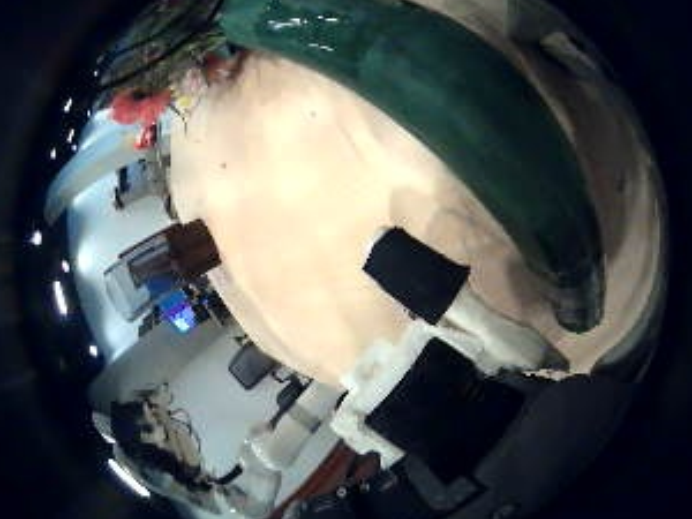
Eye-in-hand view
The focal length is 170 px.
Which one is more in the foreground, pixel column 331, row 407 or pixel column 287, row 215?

pixel column 287, row 215

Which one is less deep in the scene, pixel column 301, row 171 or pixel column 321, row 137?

pixel column 321, row 137

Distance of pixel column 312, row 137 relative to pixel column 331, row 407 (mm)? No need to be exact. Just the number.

555

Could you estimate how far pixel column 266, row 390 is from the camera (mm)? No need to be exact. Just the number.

1647

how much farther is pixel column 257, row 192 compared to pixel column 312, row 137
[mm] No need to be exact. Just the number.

55

